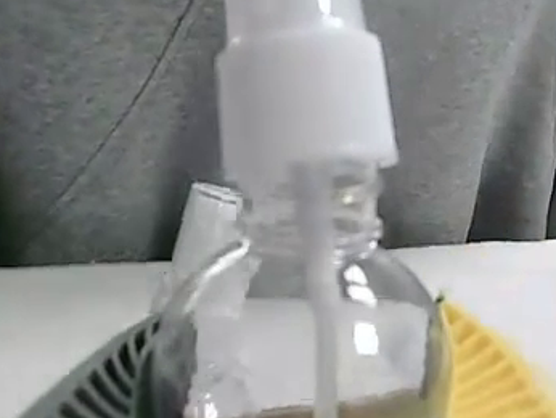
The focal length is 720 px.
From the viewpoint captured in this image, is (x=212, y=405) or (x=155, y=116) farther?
(x=155, y=116)

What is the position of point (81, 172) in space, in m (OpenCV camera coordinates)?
(-0.109, -0.020, 0.400)

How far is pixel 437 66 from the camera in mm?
421

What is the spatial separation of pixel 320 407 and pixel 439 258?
0.375 meters

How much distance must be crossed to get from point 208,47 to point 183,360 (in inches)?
11.54

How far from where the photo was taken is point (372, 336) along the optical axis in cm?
9.4

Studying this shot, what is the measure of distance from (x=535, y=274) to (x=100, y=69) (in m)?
0.285

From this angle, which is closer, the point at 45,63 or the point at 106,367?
the point at 106,367

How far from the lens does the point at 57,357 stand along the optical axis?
13.37 inches

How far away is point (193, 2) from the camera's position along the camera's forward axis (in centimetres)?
35.9

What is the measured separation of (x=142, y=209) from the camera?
416mm

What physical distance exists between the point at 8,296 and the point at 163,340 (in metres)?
0.300

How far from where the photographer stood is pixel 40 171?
1.303ft

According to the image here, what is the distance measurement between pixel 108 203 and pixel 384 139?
33.7 cm

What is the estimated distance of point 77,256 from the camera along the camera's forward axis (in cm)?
42.2

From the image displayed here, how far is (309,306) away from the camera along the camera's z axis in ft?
0.303

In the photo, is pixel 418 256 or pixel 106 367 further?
pixel 418 256

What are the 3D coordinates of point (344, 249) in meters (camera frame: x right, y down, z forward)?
(0.009, 0.005, 0.094)

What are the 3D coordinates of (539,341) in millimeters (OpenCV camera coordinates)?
(138, 70, 388)

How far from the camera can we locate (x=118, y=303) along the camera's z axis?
38.1 cm

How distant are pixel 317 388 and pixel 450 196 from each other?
390 mm
